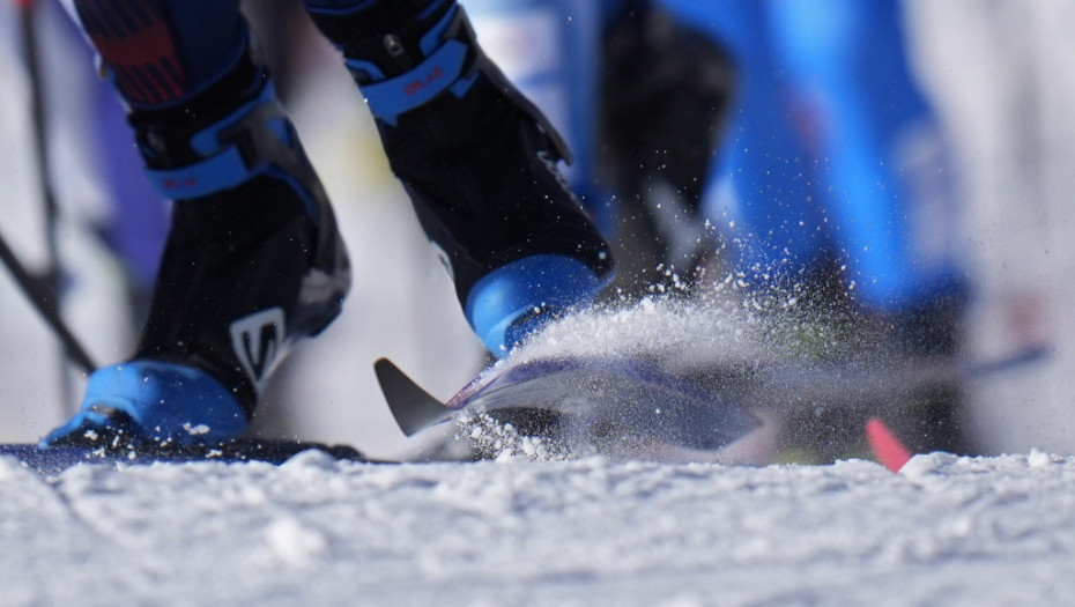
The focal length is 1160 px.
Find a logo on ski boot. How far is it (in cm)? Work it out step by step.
Pixel: (259, 342)
Edges: (254, 386), (265, 310)
Span in the image = √((265 − 254)² + (386 − 310)²) = 77 px
Actual span ≈ 5.2 cm
Depth = focal length × actual span / span in the image = 1160 × 5.2 / 77 = 78.3 cm
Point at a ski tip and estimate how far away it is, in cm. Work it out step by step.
Pixel: (408, 399)
Edges: (373, 363), (434, 424)
Span in the image = √((434 − 373)² + (424 − 363)²) = 86 px
Actual span ≈ 5.6 cm
Depth = focal length × actual span / span in the image = 1160 × 5.6 / 86 = 75.5 cm
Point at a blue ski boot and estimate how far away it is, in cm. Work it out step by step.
Pixel: (219, 271)
Edges: (167, 444), (267, 76)
Span in the image = √((267 − 167)² + (444 − 76)²) = 381 px
Actual span ≈ 25.6 cm
Depth = focal length × actual span / span in the image = 1160 × 25.6 / 381 = 77.9 cm
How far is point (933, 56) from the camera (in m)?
0.769
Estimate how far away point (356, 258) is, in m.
0.830
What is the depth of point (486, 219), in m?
0.759
